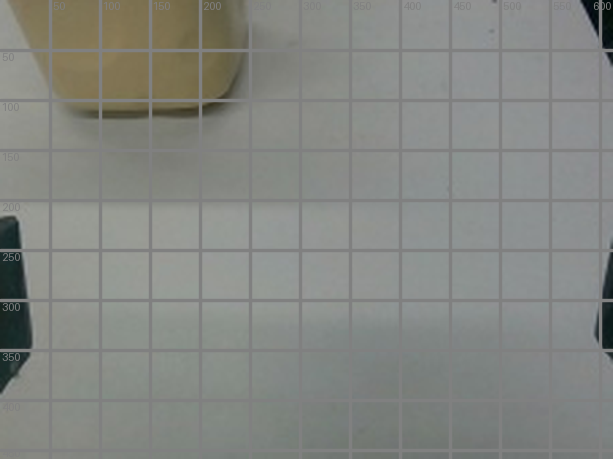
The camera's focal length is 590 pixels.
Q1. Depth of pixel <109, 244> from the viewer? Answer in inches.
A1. 8 inches

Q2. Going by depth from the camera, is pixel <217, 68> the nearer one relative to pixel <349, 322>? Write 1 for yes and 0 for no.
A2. 0

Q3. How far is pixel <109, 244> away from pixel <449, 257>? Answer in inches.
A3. 5 inches

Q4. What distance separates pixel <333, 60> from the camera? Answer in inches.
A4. 11 inches

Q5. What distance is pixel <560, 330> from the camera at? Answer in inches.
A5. 7 inches

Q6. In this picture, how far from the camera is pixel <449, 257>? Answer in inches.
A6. 8 inches

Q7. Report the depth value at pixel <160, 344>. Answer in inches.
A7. 7 inches

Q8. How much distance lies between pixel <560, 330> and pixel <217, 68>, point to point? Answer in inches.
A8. 6 inches

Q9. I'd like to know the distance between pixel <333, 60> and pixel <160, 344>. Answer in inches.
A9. 6 inches

